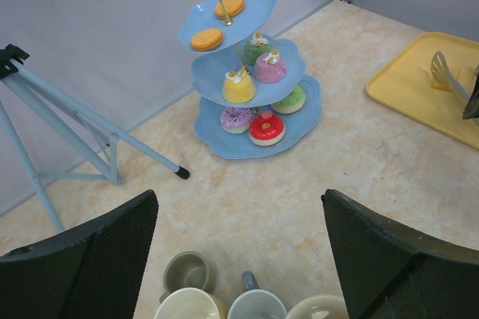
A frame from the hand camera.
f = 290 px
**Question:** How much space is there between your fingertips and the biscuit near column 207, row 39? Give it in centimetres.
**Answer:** Estimated at 32.4 centimetres.

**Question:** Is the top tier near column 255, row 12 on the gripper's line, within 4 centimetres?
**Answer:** No

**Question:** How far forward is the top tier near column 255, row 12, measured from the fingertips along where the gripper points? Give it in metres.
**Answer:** About 0.354 metres along the axis.

